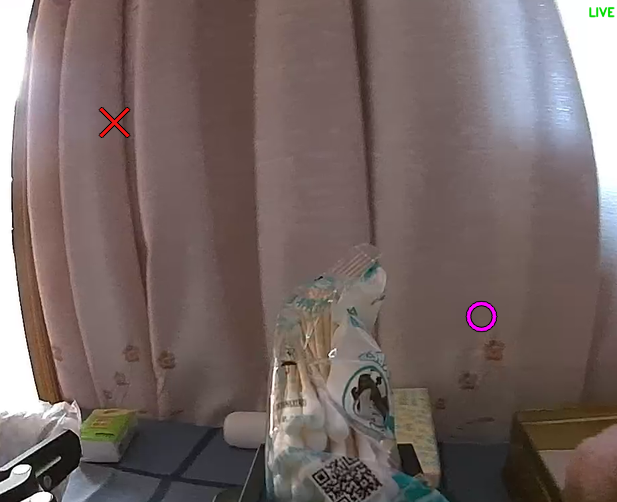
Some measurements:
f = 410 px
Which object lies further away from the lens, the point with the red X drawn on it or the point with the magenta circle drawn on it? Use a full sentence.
Given the point with the red X drawn on it and the point with the magenta circle drawn on it, the farther one from the lens is the point with the red X drawn on it.
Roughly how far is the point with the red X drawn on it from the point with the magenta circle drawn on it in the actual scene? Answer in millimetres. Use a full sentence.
The actual distance between the point with the red X drawn on it and the point with the magenta circle drawn on it is close to 388 mm.
